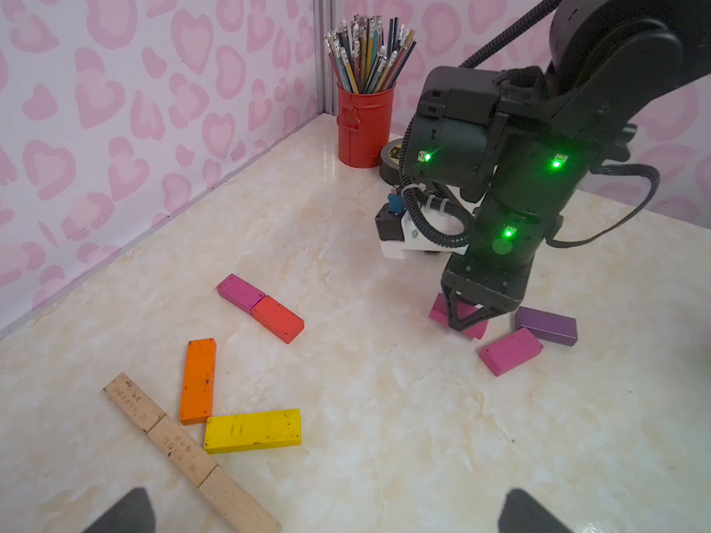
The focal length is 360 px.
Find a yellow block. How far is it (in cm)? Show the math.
Location: (239, 433)
Edges: (205, 435), (300, 427)
Size in the image = √((300 - 205)² + (435 - 427)²) = 95 px
Real size ≈ 9.0 cm
Depth = focal length · real size / size in the image = 360 · 9.0 / 95 = 34.1 cm
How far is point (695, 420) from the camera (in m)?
0.344
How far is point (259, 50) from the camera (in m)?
0.615
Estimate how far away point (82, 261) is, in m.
0.517
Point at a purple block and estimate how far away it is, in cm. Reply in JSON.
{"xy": [548, 326], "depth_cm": 39.7}
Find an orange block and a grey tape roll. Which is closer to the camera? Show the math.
Orange block: at (200, 368), depth ≈ 38.4 cm
Grey tape roll: at (388, 155), depth ≈ 59.0 cm
Depths: 38.4 < 59.0
Closer: orange block
